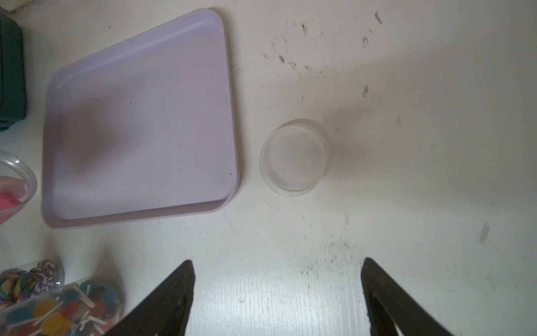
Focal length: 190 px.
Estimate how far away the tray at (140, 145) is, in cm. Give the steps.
Actual size ≈ 23.0 cm
Edge pixels: (124, 41), (144, 218)
Size in pixels = √((144 - 124)² + (218 - 41)²) = 178 px
Distance = focal length × actual size / size in pixels = 190 × 23.0 / 178 = 24.6 cm
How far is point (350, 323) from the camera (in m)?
0.166
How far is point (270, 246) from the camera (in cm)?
19.1
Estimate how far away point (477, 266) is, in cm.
14.7
